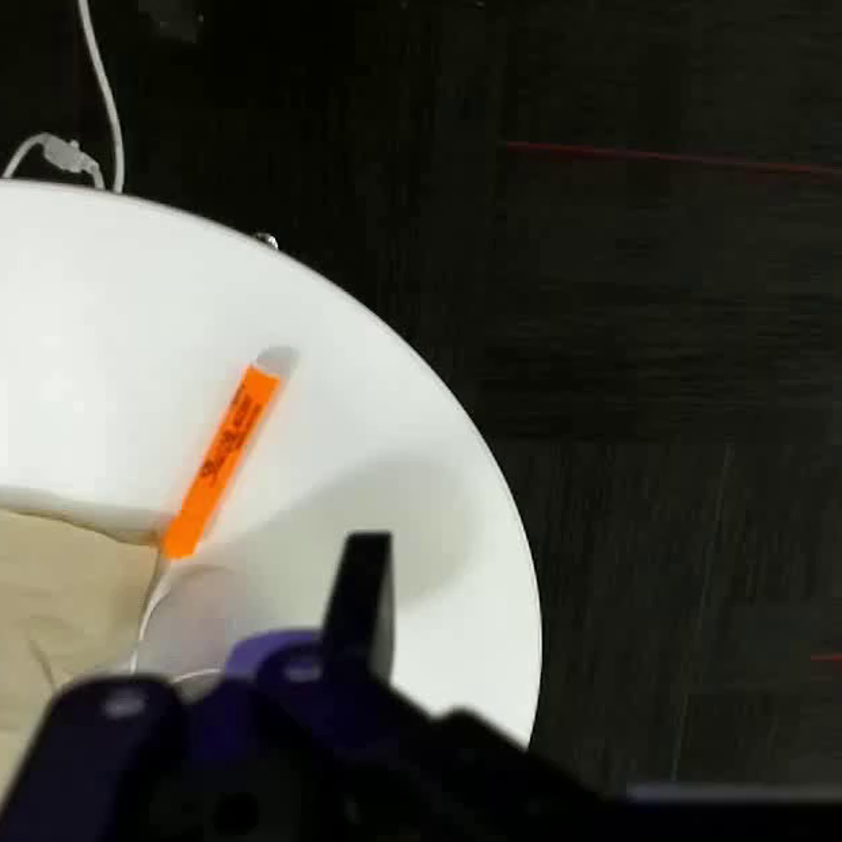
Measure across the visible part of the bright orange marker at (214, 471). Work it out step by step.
Physical size ≈ 12.2 cm
Edges: (171, 559), (265, 371)
Size in pixels = √((265 − 171)² + (559 − 371)²) = 210 px
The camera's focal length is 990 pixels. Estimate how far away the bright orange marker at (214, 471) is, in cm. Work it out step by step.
Depth = focal length × physical size ÷ size in pixels = 990 × 12.2 ÷ 210 = 57.5 cm
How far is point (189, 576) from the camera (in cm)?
57.3
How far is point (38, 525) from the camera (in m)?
0.54
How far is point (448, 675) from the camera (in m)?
0.65
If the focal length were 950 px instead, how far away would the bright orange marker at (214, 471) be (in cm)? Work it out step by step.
Depth = focal length × physical size ÷ size in pixels = 950 × 12.2 ÷ 210 = 55.2 cm
